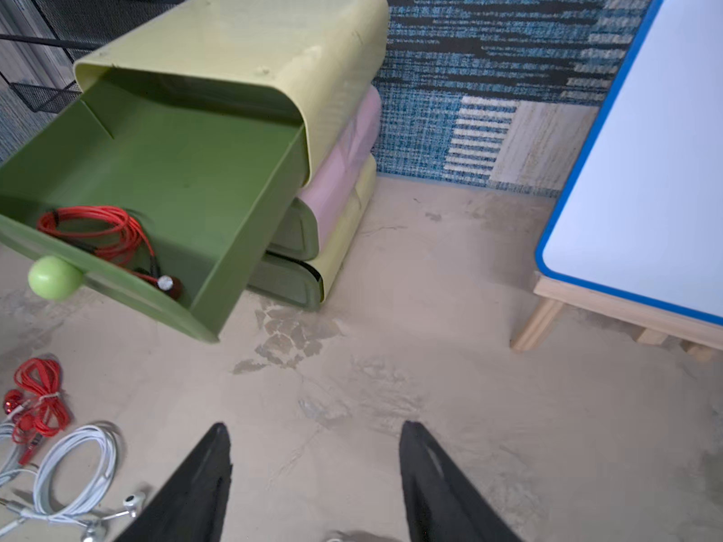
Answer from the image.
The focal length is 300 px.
Prompt: vertical offset, wrist-cam image, gripper line to the whiteboard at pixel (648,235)
Measure in centimeters. A rough figure will do.
Response: up 1 centimeter

Prompt: Operator check: the whiteboard left or right of TCP?
Response: right

